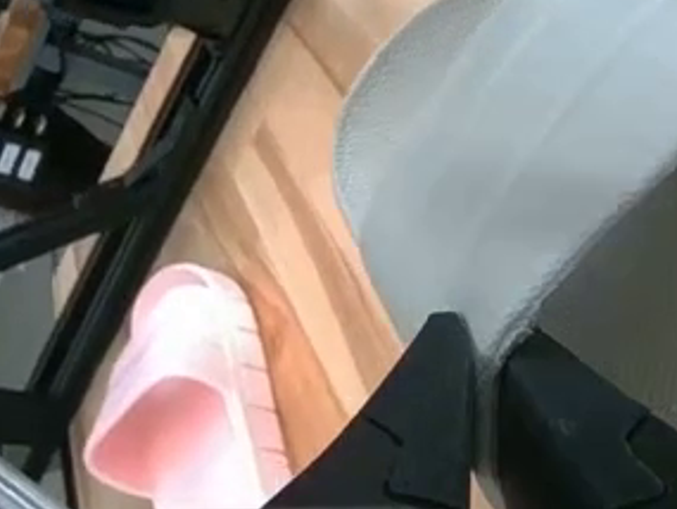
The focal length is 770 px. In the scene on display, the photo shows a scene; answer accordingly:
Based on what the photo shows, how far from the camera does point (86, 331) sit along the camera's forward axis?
617mm

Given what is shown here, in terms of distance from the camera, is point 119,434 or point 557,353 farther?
point 119,434

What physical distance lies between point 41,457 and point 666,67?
0.646 m

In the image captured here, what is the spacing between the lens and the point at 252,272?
0.461 metres

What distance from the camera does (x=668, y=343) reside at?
14.1 centimetres

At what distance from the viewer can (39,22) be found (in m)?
1.456

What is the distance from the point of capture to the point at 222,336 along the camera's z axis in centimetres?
41.6

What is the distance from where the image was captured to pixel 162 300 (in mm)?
452

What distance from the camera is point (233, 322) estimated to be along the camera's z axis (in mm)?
430

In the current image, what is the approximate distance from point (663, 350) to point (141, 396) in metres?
0.308

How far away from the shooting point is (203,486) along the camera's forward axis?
401 millimetres

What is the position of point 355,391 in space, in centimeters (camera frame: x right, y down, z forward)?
(0.9, 6.1, 35.5)

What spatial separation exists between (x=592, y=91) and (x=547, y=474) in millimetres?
50

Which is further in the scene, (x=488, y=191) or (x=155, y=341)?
(x=155, y=341)

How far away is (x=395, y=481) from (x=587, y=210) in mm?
44

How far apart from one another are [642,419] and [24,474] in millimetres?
609

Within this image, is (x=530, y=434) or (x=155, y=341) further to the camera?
(x=155, y=341)

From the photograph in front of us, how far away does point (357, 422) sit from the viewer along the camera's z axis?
7.3cm

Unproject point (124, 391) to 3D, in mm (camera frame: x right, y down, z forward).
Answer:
(-106, 68, 408)

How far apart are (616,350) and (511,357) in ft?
0.192

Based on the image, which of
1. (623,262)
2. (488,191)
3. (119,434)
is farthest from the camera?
(119,434)

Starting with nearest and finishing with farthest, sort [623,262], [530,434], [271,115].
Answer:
[530,434] → [623,262] → [271,115]

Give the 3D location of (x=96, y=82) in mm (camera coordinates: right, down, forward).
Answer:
(-495, -359, 1643)
